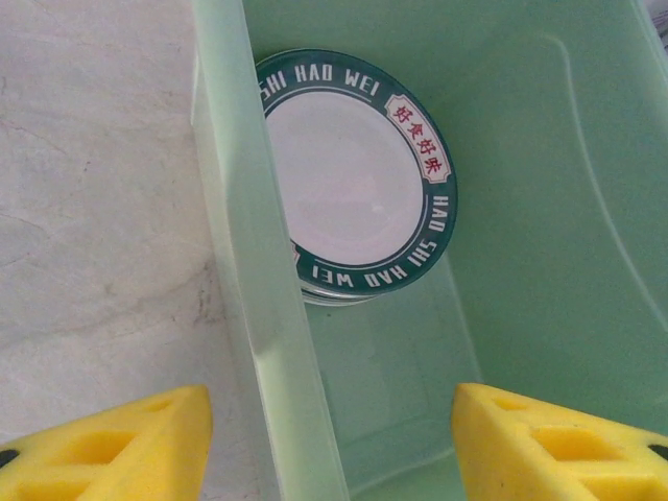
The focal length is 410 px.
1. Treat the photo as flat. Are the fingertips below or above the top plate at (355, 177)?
below
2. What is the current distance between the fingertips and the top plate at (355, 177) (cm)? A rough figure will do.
23 cm
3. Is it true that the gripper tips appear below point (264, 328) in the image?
yes
